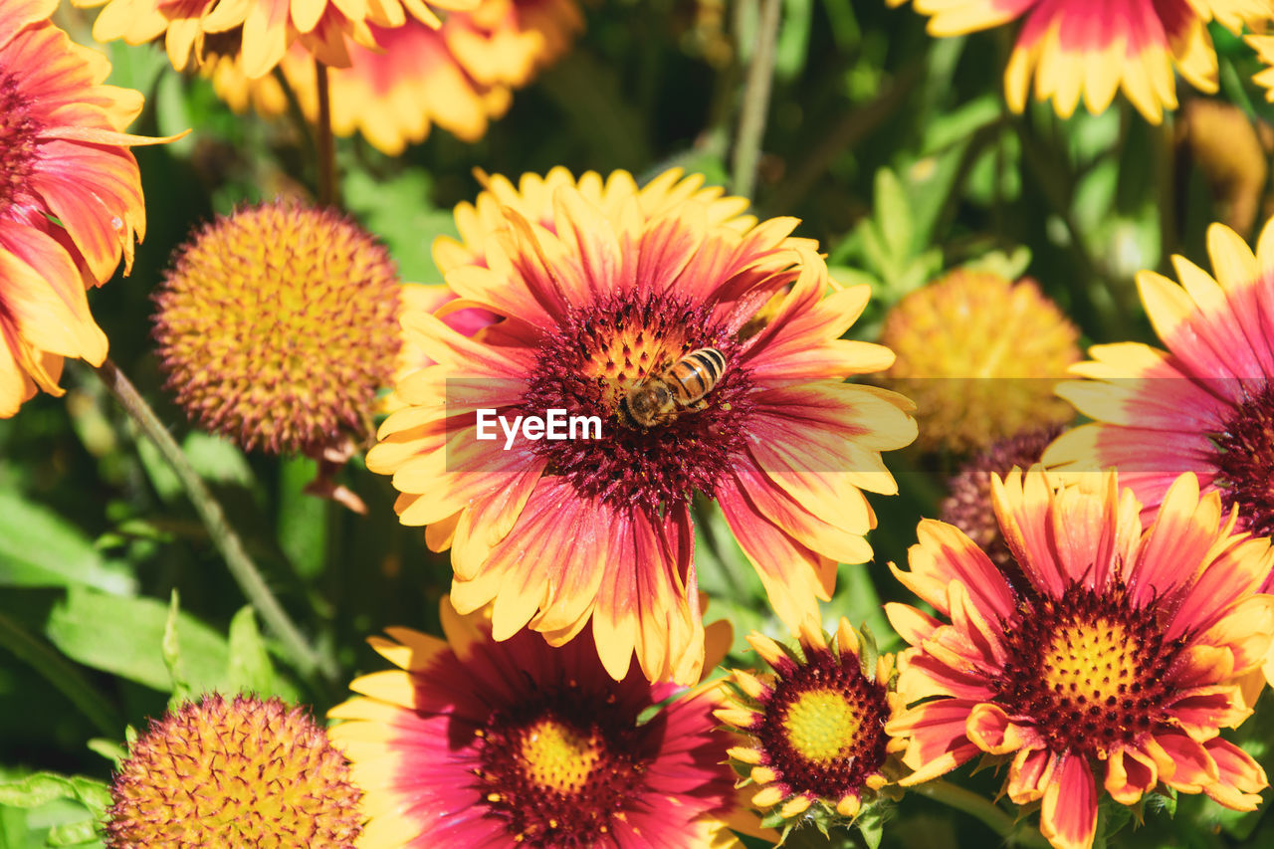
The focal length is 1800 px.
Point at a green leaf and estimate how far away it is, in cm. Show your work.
Position in the image: (134, 639)
Endpoints: (49, 616), (224, 666)
Size in the image = √((224 - 49)² + (666 - 616)²) = 182 px
Actual size ≈ 2.5 cm
Depth = focal length · actual size / size in the image = 1800 · 2.5 / 182 = 24.7 cm
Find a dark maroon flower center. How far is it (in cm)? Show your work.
Position in the image: (604, 386)
Endpoints: (581, 310), (693, 491)
Size in the image = √((693 - 581)² + (491 - 310)²) = 213 px
Actual size ≈ 2.6 cm
Depth = focal length · actual size / size in the image = 1800 · 2.6 / 213 = 22.0 cm
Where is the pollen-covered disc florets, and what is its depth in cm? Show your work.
Position in the image: (233, 780)
Endpoints: (113, 783), (348, 777)
Size in the image = √((348 - 113)² + (783 - 777)²) = 235 px
Actual size ≈ 2.7 cm
Depth = focal length · actual size / size in the image = 1800 · 2.7 / 235 = 20.7 cm
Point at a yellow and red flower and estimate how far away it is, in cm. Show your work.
Position in the image: (631, 472)
Endpoints: (371, 468), (887, 364)
Size in the image = √((887 - 371)² + (468 - 364)²) = 526 px
Actual size ≈ 6.4 cm
Depth = focal length · actual size / size in the image = 1800 · 6.4 / 526 = 21.9 cm
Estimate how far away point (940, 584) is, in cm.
20.8
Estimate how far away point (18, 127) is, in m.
0.215
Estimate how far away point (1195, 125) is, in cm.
33.3
